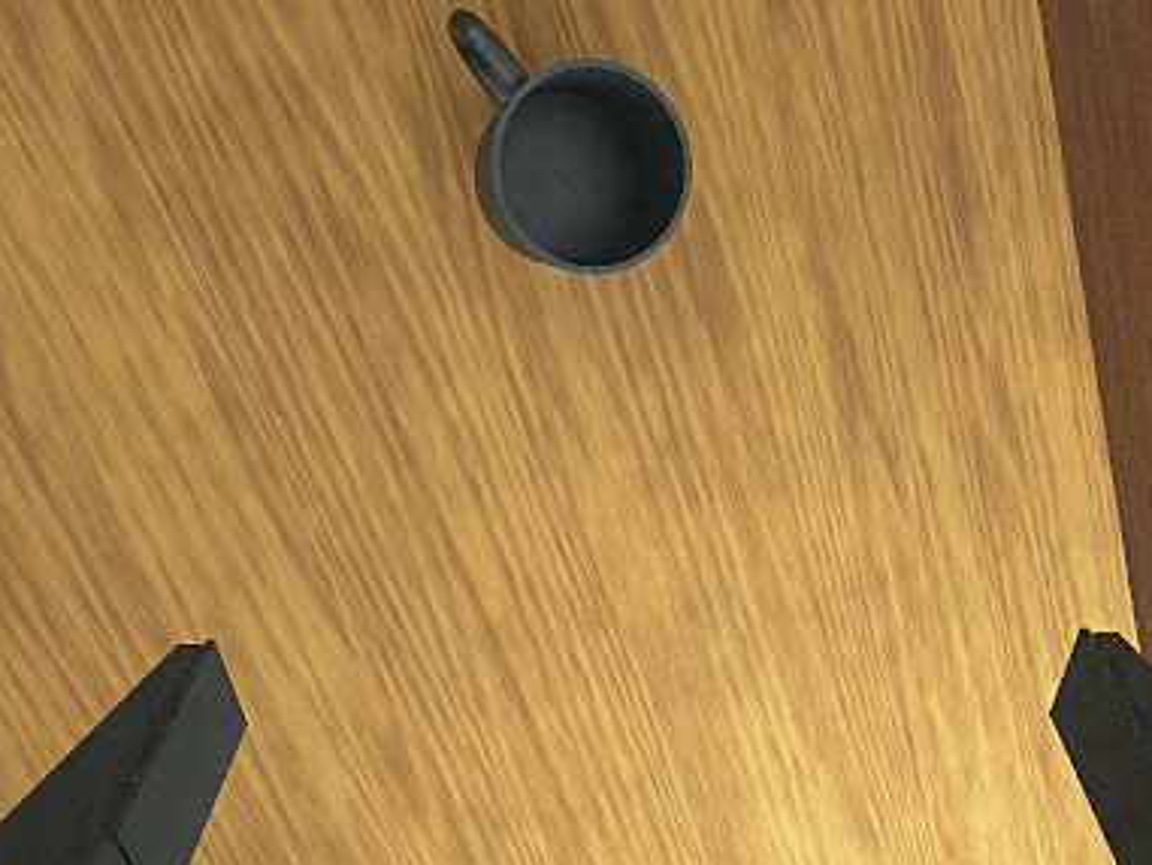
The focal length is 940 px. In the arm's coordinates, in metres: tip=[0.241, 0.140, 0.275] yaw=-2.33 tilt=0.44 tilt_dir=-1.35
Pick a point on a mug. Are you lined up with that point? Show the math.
Mug: pixel (576, 158)
Spot straight below the gripper: (459, 345)
Error right in the image ~ 0.057 m
Error up in the image ~ 0.083 m
Image right, in the arm's axes = (cos(yaw), sin(yaw)) = (cos(-2.33), sin(-2.33)) = (-0.688, -0.725)
Image up, in the arm's axes = (-sin(yaw), cos(yaw)) = (0.725, -0.688)
Move = error right * image right + error up * image up = 0.057 * (-0.688, -0.725) + 0.083 * (0.725, -0.688) = (0.021, -0.098) m
Goal = tip + move = (0.241, 0.140) + (0.021, -0.098) = (0.262, 0.042) m
Distance to move = sqrt(0.021**2 + (-0.098)**2) = 0.100 m
Lined up (within 0.02 m)? 0.100 >= 0.02, so no
